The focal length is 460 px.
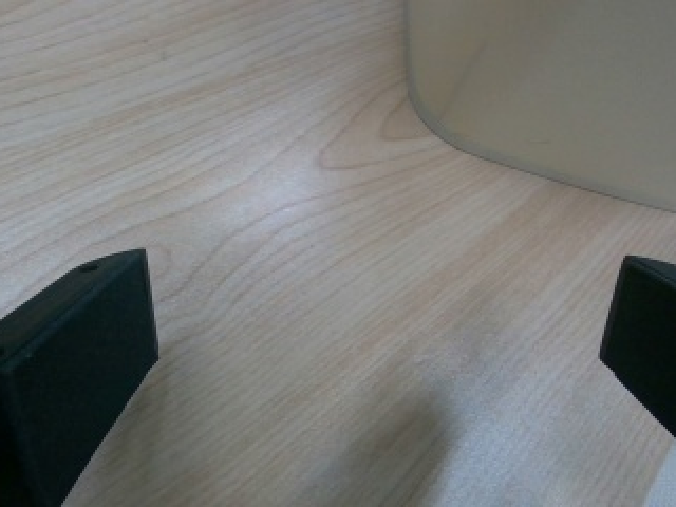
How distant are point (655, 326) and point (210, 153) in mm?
115

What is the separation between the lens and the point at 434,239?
0.140 metres

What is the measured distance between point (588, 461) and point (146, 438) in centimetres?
10.8

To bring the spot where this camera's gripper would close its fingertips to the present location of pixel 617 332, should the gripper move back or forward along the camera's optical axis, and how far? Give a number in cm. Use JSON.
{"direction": "back", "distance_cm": 2.7}

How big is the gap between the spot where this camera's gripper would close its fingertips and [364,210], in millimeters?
33

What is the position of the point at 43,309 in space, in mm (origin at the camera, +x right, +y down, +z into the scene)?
(-42, 8, 64)

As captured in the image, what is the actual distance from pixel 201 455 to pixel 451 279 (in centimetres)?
8.1

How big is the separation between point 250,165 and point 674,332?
10.8 centimetres

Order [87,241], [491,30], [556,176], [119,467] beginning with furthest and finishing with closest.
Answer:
[556,176]
[491,30]
[87,241]
[119,467]

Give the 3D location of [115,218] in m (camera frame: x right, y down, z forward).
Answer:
(-0.057, -0.009, 0.116)

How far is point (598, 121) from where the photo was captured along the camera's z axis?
0.146 metres

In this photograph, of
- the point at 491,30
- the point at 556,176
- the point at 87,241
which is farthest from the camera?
the point at 556,176

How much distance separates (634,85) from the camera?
0.441 feet

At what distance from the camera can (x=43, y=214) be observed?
0.364 feet

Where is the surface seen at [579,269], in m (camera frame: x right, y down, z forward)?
(0.080, 0.005, 0.152)

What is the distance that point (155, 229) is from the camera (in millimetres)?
117

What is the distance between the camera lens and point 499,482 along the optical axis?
4.30 inches

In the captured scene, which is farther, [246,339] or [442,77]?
[442,77]

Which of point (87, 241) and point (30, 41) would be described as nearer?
point (87, 241)

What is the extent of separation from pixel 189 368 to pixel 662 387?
92 millimetres

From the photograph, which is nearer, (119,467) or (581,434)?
(119,467)

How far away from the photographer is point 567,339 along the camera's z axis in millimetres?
136

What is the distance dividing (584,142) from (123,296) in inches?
5.88

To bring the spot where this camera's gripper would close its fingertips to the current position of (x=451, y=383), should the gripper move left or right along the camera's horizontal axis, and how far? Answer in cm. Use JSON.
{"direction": "right", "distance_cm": 2.0}

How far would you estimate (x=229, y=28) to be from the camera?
16.3 cm

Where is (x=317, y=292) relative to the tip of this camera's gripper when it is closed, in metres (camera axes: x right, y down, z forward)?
(-0.014, 0.003, 0.007)

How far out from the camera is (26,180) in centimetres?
11.4
